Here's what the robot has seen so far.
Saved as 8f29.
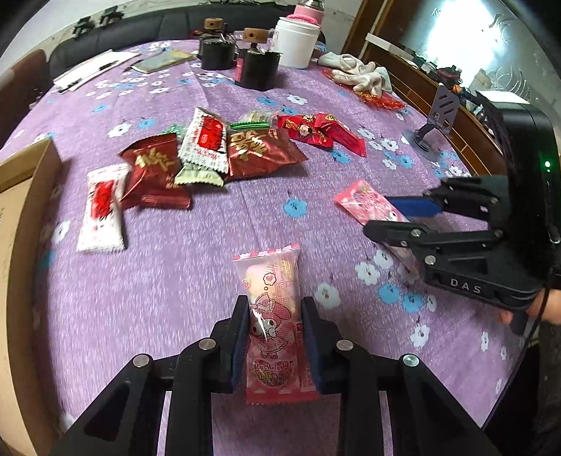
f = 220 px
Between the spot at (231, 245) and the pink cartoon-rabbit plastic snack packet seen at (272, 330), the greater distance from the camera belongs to the spot at (231, 245).
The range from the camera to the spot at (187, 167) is 14 centimetres.
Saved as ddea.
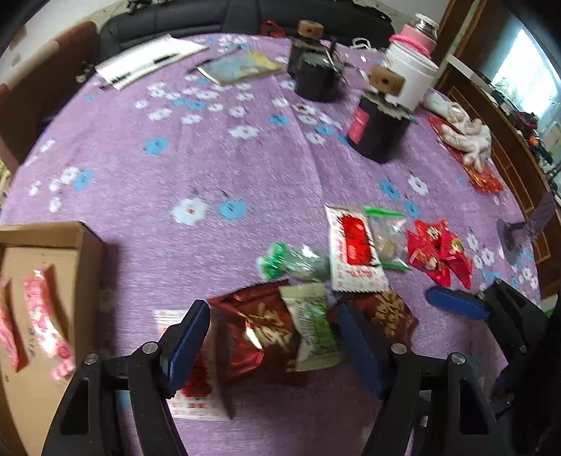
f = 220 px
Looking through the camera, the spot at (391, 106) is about 17 centimetres away.
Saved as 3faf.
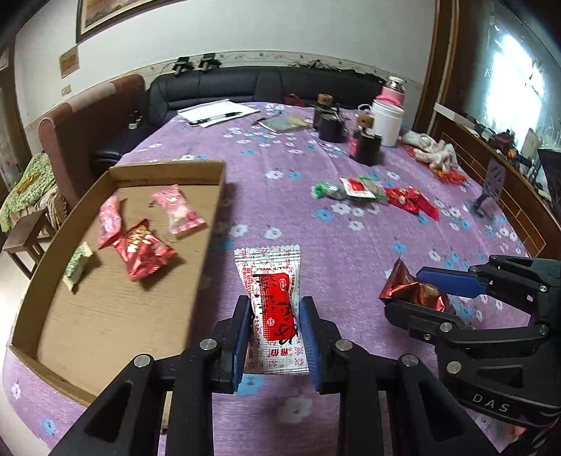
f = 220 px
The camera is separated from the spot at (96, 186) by 24 centimetres.
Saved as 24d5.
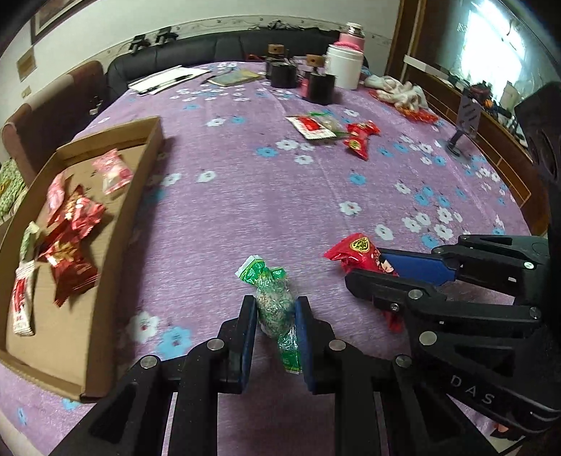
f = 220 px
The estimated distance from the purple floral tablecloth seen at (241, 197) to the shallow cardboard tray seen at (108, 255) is 12 centimetres.
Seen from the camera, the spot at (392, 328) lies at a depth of 11 centimetres.
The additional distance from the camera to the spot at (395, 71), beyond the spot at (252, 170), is 97 centimetres.
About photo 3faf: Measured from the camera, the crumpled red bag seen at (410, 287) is 12 centimetres away.
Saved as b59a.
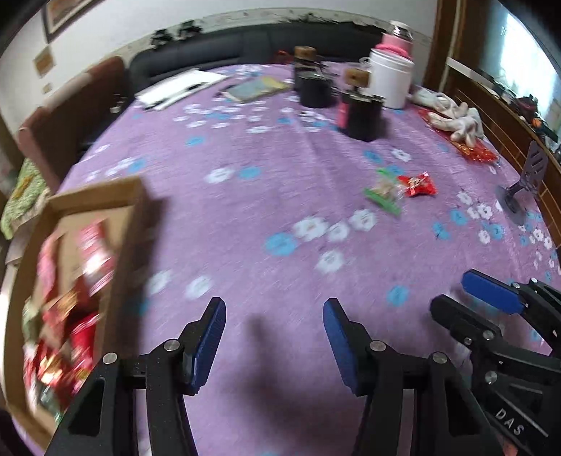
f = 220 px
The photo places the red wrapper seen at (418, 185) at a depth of 21 centimetres.
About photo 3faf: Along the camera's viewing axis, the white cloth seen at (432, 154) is 44 centimetres out.
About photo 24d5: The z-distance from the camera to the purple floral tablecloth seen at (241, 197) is 20 centimetres.
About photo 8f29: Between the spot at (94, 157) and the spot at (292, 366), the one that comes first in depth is the spot at (292, 366).
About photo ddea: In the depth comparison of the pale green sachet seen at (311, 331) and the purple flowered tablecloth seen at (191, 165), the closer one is the pale green sachet.
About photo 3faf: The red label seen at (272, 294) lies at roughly 11 centimetres from the camera.
